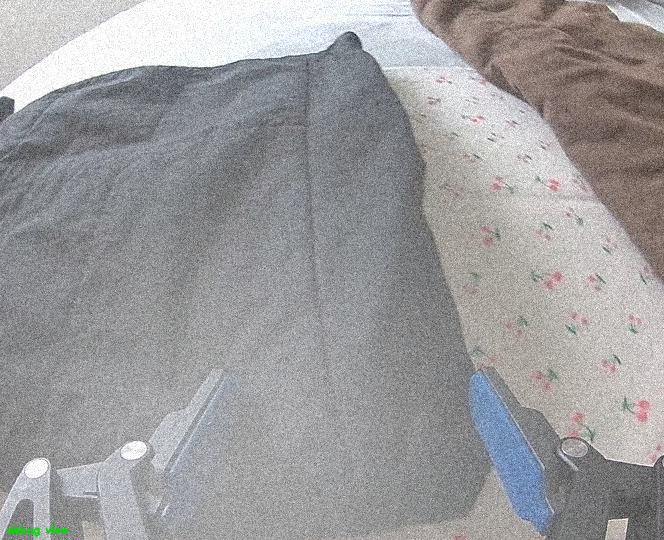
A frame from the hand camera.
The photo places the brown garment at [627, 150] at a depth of 19.2cm.
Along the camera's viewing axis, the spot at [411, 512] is 9.7cm out.
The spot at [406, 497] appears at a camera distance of 9.7cm.
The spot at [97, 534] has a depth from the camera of 10.9cm.
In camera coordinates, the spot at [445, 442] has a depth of 10.5cm.
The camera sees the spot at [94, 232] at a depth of 15.8cm.
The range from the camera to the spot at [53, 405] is 11.1cm.
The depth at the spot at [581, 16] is 31.0cm.
